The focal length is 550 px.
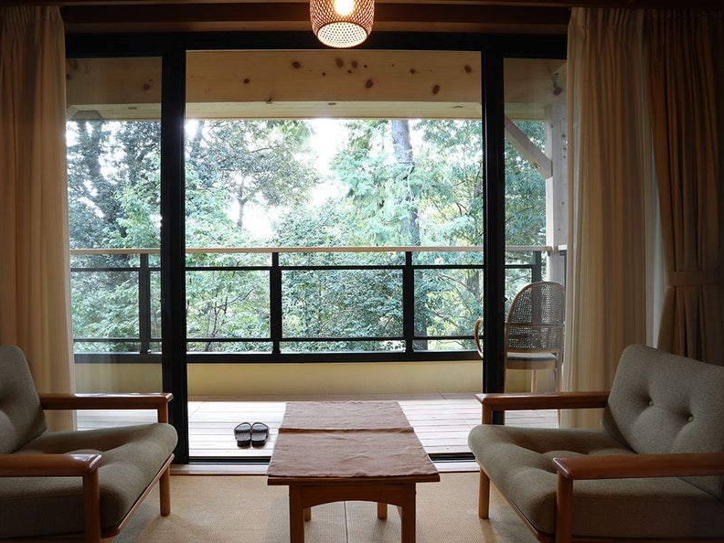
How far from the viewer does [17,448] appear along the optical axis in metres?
2.11

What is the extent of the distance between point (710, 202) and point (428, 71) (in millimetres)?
1940

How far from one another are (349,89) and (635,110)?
182 centimetres

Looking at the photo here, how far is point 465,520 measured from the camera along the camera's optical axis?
239cm

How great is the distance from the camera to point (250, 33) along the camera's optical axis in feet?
9.83

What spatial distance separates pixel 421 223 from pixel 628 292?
4.47m

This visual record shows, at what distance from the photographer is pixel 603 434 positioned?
2.35 metres

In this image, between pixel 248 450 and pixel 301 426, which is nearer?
pixel 301 426

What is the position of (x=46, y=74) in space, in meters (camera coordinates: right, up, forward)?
(-1.60, 0.99, 2.68)

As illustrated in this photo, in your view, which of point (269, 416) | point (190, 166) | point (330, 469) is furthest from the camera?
point (190, 166)

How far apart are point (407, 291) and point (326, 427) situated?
2.80m

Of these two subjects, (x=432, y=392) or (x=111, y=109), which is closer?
(x=111, y=109)

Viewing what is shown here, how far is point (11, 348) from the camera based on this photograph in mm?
2283

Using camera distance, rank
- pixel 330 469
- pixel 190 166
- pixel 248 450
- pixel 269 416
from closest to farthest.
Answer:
1. pixel 330 469
2. pixel 248 450
3. pixel 269 416
4. pixel 190 166

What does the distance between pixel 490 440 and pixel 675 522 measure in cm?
68

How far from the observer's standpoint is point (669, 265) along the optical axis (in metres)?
2.80

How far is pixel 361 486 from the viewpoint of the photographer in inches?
68.0

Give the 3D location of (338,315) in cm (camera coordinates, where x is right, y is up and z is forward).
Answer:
(-24, -45, 552)

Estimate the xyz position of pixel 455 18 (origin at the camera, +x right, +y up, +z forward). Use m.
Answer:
(0.49, 1.33, 2.90)

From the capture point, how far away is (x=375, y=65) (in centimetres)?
369

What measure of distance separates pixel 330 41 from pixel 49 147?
1677mm

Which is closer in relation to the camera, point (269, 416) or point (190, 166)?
point (269, 416)

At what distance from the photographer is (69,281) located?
2733 mm
